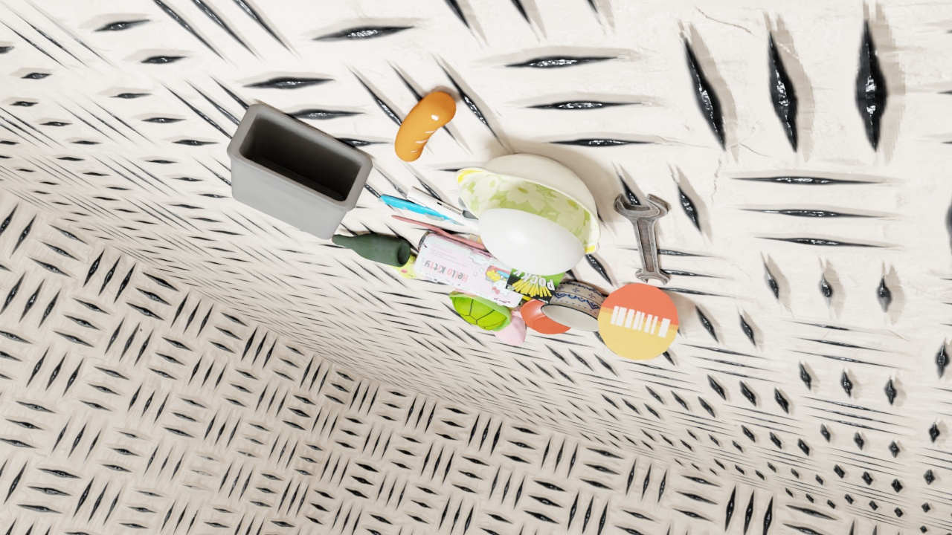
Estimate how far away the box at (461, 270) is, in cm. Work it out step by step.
Edge pixels: (415, 260), (522, 296)
Real size ≈ 19.9 cm
Size in pixels = √((522 - 415)² + (296 - 260)²) = 113 px
Focal length ≈ 680 px
Depth = focal length · real size / size in pixels = 680 · 19.9 / 113 = 119.8 cm
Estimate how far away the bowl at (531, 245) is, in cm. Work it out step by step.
Edge pixels: (478, 224), (582, 259)
Real size ≈ 14.7 cm
Size in pixels = √((582 - 478)² + (259 - 224)²) = 110 px
Depth = focal length · real size / size in pixels = 680 · 14.7 / 110 = 90.9 cm
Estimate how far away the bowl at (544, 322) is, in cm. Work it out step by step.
Edge pixels: (529, 300), (563, 333)
Real size ≈ 9.1 cm
Size in pixels = √((563 - 529)² + (333 - 300)²) = 47 px
Depth = focal length · real size / size in pixels = 680 · 9.1 / 47 = 131.7 cm
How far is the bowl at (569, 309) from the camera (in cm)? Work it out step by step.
Edge pixels: (541, 309), (597, 321)
Real size ≈ 10.2 cm
Size in pixels = √((597 - 541)² + (321 - 309)²) = 57 px
Depth = focal length · real size / size in pixels = 680 · 10.2 / 57 = 121.7 cm
